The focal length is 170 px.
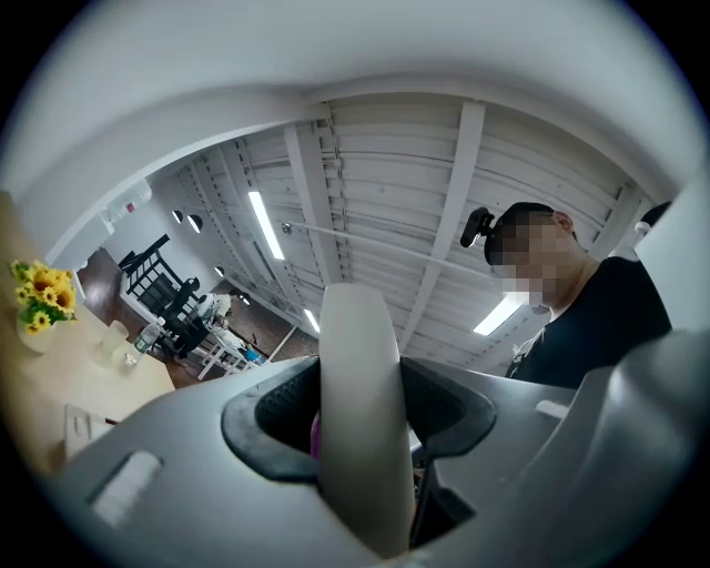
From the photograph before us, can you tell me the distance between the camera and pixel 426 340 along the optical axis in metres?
3.238

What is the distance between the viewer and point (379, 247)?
230.3 cm

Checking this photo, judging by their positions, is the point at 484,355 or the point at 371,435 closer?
the point at 371,435

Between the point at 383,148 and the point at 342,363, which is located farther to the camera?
the point at 383,148

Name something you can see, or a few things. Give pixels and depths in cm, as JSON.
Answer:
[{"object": "handset", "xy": [362, 421], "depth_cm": 6.7}]

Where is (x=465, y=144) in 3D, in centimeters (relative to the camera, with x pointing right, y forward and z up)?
(79.4, 89.9, 99.3)

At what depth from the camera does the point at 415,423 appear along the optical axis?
0.069 m

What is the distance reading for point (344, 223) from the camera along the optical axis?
2.272 metres

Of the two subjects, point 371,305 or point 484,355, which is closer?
point 371,305

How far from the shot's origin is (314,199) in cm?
185.8

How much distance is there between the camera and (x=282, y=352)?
466.8cm

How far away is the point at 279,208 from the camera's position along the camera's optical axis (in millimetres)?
2699

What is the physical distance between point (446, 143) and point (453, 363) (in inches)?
163.63

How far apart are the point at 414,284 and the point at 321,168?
6.675 feet

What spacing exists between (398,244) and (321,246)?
1.084m

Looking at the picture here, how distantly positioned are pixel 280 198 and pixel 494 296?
11.687ft

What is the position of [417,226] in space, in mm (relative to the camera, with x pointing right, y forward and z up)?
(688, 1799, 603)

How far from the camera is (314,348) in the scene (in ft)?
16.879
